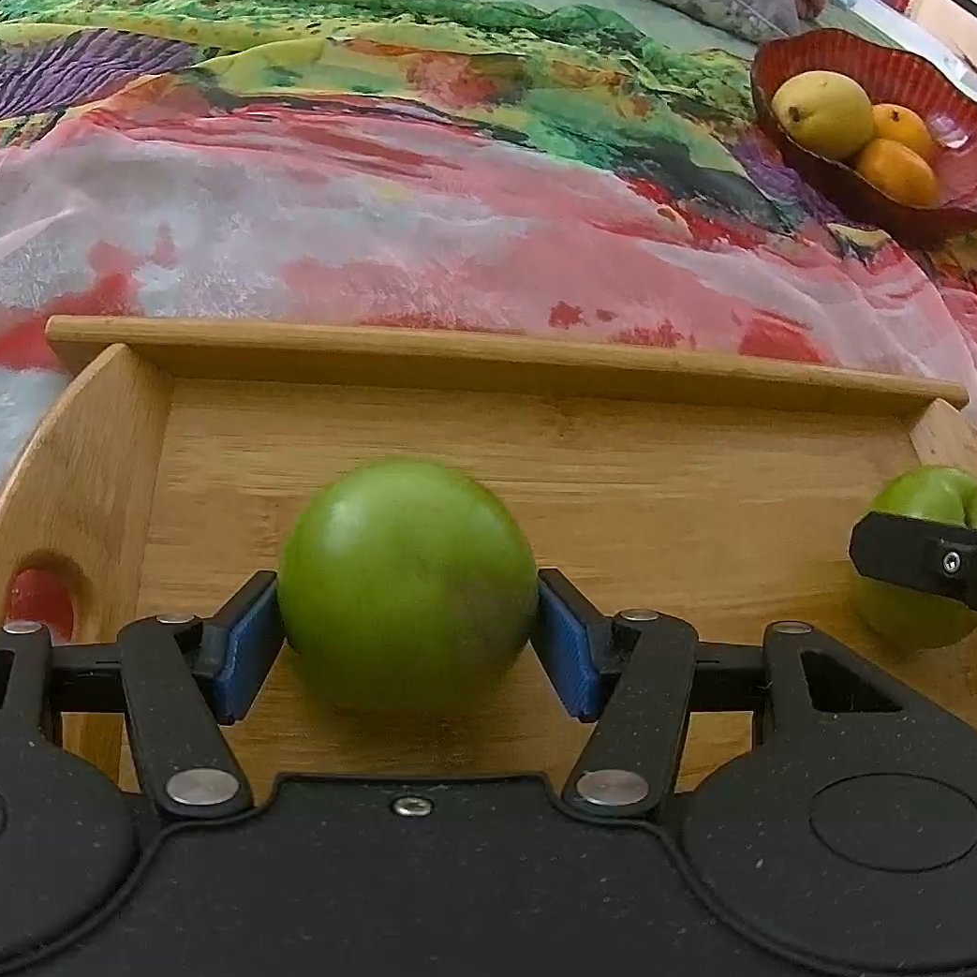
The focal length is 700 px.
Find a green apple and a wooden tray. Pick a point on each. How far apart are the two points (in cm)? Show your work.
Green apple: at (407, 570), depth ≈ 12.1 cm
Wooden tray: at (693, 486), depth ≈ 21.3 cm
Offset across the image ≈ 9.2 cm
Depth offset = 21.3 - 12.1 = 9.2 cm
Distance = sqrt(offset across the image^2 + depth offset^2) = sqrt(9.2^2 + 9.2^2) = 13.0 cm
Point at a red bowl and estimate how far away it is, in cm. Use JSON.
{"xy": [974, 165], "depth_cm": 36.1}
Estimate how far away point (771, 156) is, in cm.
37.7
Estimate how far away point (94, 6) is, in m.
0.42
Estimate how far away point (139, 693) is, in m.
0.08
